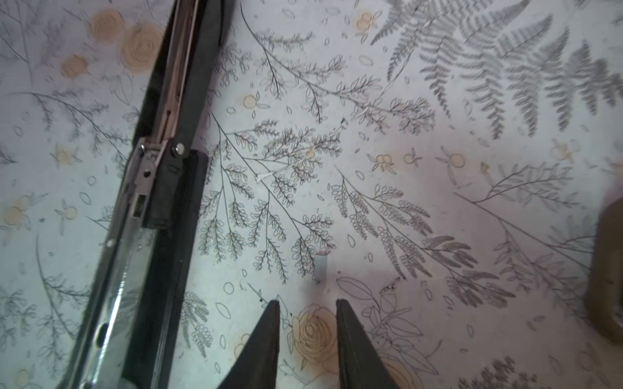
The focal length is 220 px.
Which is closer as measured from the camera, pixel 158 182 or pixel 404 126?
pixel 158 182

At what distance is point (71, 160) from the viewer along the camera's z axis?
0.15 meters

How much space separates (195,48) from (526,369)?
236 millimetres

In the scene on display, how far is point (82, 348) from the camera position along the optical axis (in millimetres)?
96

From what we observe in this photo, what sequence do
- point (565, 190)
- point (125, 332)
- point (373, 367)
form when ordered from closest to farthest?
point (373, 367) → point (125, 332) → point (565, 190)

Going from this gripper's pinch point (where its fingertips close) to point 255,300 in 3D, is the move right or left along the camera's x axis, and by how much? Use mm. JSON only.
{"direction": "left", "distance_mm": 29}

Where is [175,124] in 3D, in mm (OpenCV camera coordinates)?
(-72, -32, 118)

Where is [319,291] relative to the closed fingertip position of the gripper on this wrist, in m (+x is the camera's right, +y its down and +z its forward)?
(0.008, 0.003, 0.027)

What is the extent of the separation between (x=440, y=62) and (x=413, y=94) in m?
0.03

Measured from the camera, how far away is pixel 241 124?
14.5cm

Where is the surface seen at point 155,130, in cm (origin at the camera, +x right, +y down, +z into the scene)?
(-8.3, -3.0, 11.9)

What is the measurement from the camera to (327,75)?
0.15 meters

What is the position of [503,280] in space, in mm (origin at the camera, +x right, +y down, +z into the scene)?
(104, 46, 116)

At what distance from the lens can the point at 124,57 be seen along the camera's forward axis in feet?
0.54

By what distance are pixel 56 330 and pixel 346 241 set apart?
17.9 centimetres

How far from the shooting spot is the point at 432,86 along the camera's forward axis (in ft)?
0.46

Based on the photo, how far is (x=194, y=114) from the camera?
0.13 meters

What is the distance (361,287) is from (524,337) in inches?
3.26

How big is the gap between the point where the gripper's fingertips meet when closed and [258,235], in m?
0.05

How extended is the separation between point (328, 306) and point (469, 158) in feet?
0.38

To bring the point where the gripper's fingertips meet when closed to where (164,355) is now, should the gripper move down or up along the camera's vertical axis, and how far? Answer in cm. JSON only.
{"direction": "down", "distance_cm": 3.2}

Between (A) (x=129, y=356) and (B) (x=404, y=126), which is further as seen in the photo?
(B) (x=404, y=126)

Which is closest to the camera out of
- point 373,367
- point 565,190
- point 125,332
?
point 373,367

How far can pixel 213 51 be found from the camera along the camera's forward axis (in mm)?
142

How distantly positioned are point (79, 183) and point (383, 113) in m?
0.21

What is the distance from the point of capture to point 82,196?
145 millimetres

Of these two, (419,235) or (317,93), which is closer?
(419,235)
